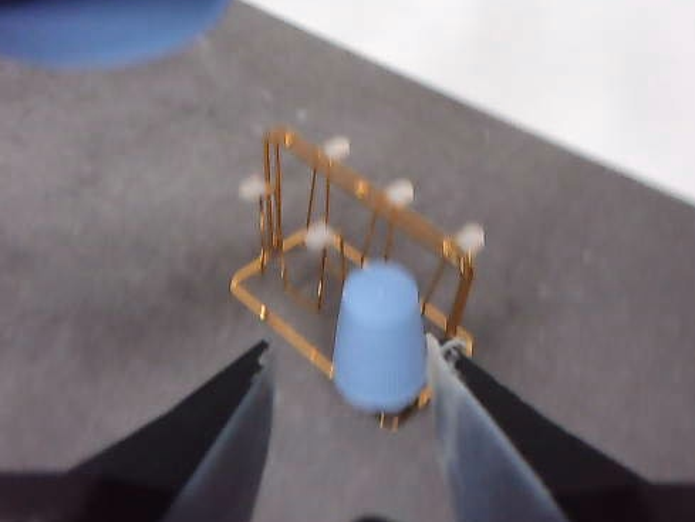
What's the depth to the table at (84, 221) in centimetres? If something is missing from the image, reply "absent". Around 68.9 cm.
